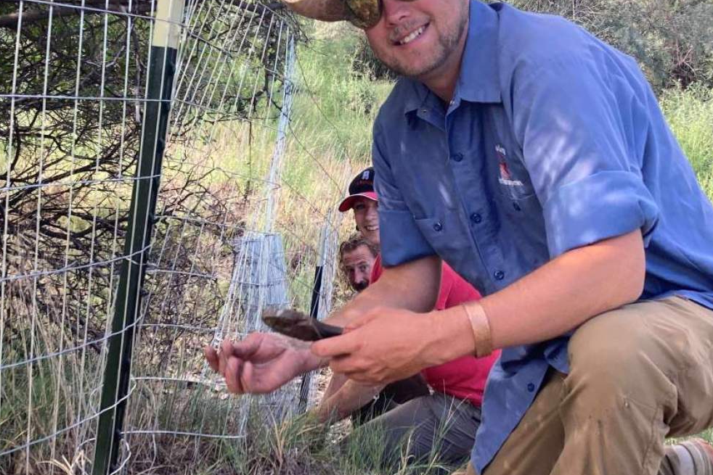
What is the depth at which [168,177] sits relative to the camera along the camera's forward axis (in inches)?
189

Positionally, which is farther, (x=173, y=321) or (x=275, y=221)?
(x=275, y=221)

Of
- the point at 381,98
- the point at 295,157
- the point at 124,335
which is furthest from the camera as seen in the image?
the point at 381,98

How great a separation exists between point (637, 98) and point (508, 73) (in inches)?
13.1

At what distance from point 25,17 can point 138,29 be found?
103 centimetres

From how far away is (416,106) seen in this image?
2.47 m

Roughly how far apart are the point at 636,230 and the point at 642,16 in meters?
15.0

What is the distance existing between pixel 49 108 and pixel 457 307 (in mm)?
2975

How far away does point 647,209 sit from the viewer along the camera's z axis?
76.3 inches

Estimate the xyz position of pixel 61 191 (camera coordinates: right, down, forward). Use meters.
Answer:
(-1.33, -0.21, 4.27)

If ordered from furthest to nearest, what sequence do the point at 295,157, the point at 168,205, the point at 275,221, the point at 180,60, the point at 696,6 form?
the point at 696,6, the point at 295,157, the point at 275,221, the point at 168,205, the point at 180,60

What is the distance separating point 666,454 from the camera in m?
2.64

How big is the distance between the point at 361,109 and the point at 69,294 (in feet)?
27.0

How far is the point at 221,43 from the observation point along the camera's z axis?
366 centimetres

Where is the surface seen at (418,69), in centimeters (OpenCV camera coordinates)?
(16, -42, 232)

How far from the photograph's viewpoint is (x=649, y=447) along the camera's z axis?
1.98 meters

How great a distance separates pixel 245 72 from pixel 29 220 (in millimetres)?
1081

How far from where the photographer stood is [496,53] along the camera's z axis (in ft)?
7.31

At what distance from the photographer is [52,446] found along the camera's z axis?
2.64 meters

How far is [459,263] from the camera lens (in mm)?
2585

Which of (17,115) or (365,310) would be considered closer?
(365,310)

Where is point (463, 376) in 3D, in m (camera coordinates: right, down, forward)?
(0.43, 0.55, 3.70)

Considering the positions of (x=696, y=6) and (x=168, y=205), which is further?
(x=696, y=6)
